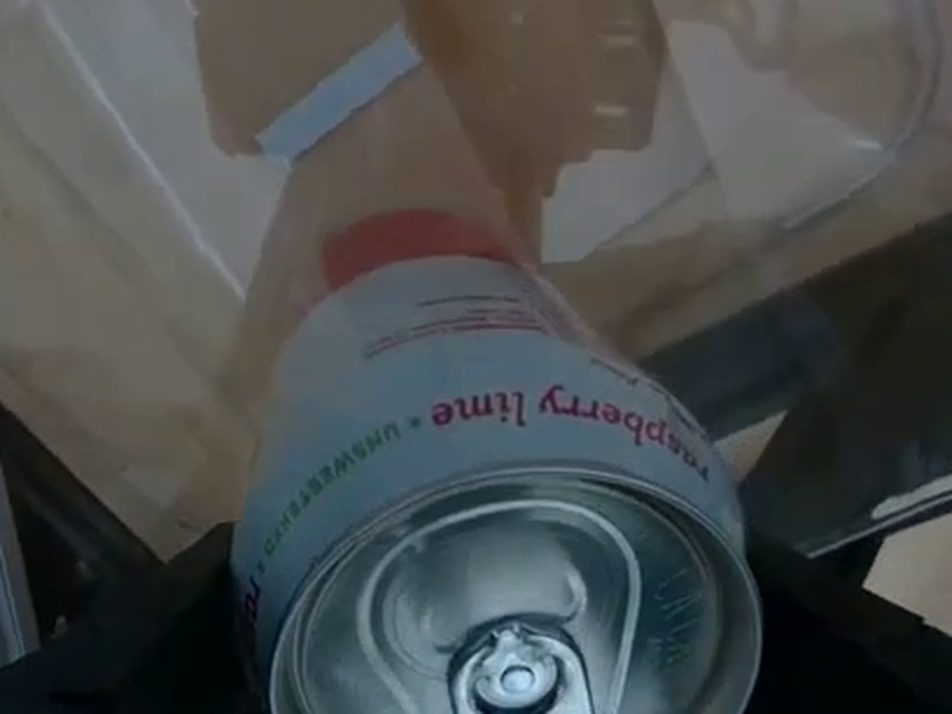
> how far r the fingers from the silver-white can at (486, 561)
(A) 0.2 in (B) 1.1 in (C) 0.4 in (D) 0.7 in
(B)
